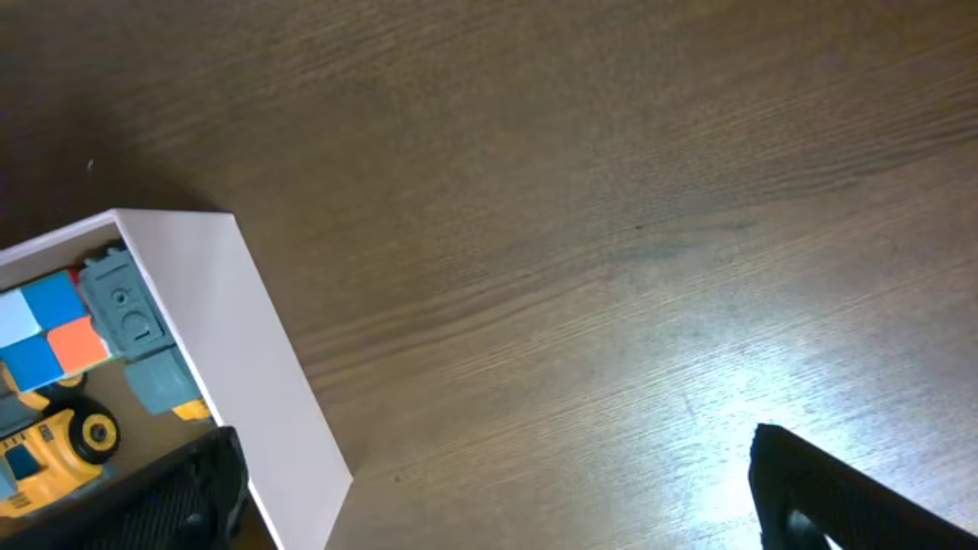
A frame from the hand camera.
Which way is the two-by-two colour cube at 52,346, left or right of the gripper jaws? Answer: Left for the two-by-two colour cube at 52,346.
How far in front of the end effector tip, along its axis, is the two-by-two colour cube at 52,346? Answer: 0.141m along the approach axis.
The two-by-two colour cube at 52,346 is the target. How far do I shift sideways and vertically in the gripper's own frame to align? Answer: Move the gripper 0.223m to the left and 0.068m down.
